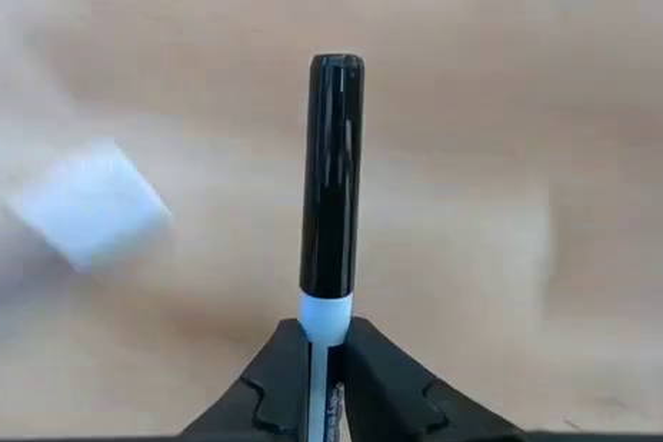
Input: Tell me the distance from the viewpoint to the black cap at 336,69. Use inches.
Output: 3.2
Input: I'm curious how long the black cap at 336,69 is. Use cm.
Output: 4.5
